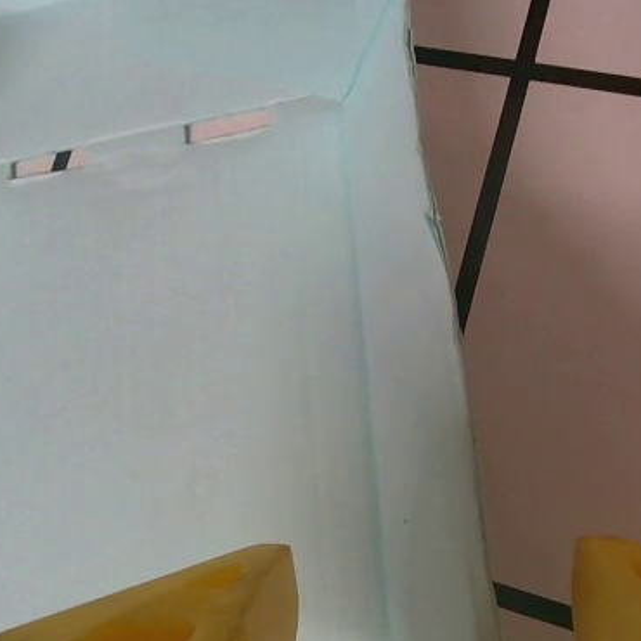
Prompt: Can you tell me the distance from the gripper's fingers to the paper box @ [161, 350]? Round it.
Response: approximately 3 inches

